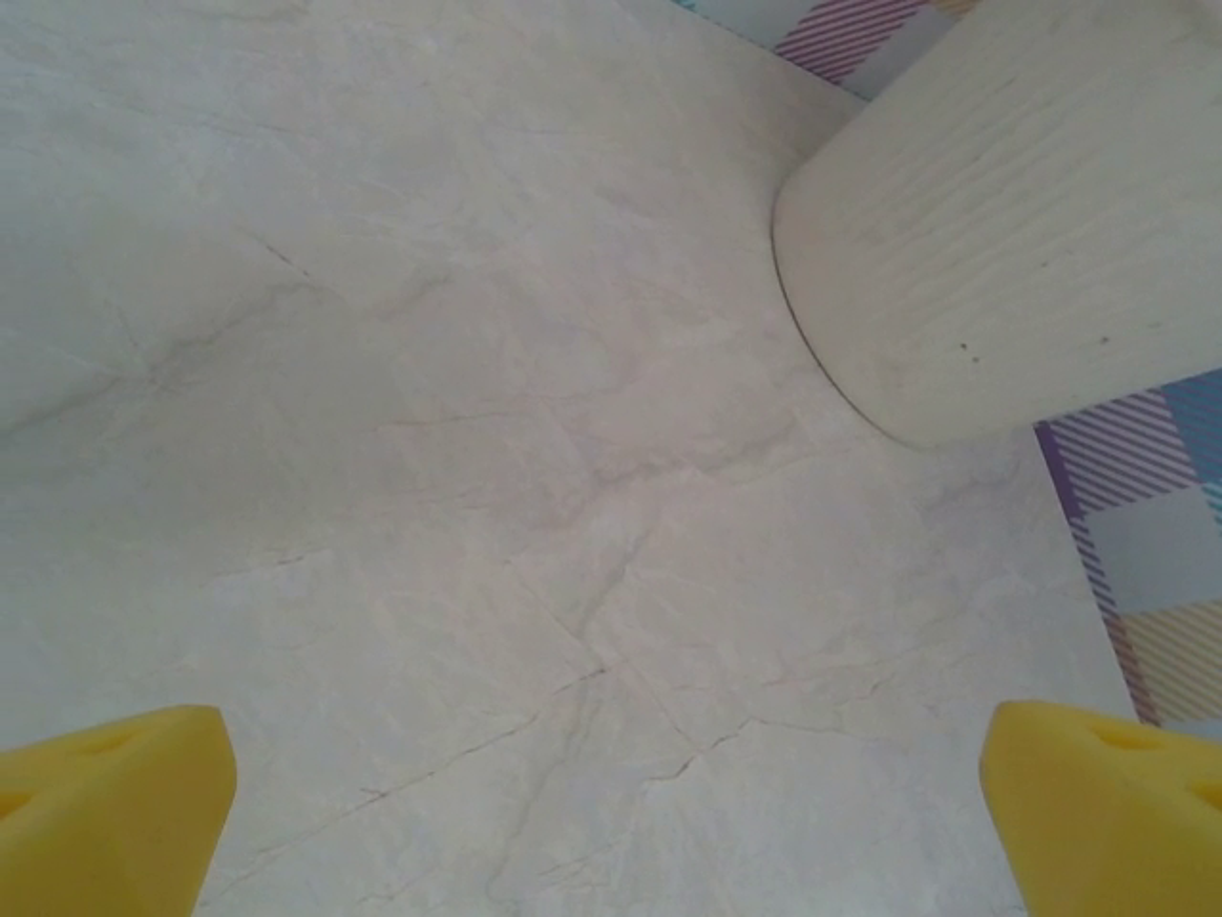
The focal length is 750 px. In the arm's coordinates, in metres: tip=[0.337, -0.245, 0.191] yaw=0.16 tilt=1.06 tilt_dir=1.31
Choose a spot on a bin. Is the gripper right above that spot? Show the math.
Bin: at (1012, 211)
Going straight down, the gripper lands at: (255, 799)
Gap right in the picture: about 0.255 m
Gap up in the picture: about 0.255 m
Picture right, in the arm's axes = (cos(yaw), sin(yaw)) = (cos(0.16), sin(0.16)) = (0.987, 0.159)
Picture up, in the arm's axes = (-sin(yaw), cos(yaw)) = (-0.159, 0.987)
Move = gap right * picture right + gap up * picture up = 0.255 * (0.987, 0.159) + 0.255 * (-0.159, 0.987) = (0.211, 0.292) m
Target = tip + move = (0.337, -0.245) + (0.211, 0.292) = (0.548, 0.047) m
Distance to move = sqrt(0.211^2 + 0.292^2) = 0.360 m
Lined up (within 0.02 m)? 0.360 >= 0.02, so no
